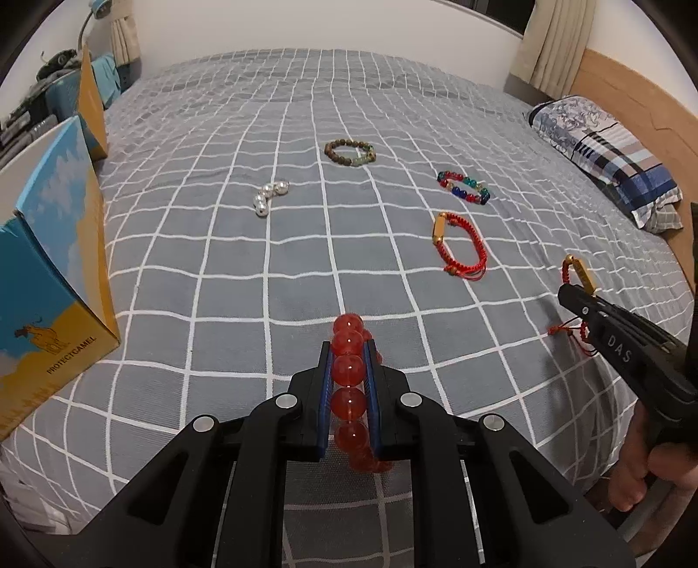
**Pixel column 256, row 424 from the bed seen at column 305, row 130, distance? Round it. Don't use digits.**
Fifteen inches.

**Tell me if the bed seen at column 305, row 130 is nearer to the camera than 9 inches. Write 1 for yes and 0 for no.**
0

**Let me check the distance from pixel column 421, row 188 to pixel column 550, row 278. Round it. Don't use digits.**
Seven inches.

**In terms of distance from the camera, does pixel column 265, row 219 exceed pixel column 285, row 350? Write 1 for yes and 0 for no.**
1

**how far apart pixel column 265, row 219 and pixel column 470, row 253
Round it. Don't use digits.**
Seven inches.

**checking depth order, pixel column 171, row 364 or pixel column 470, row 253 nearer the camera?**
Pixel column 171, row 364.

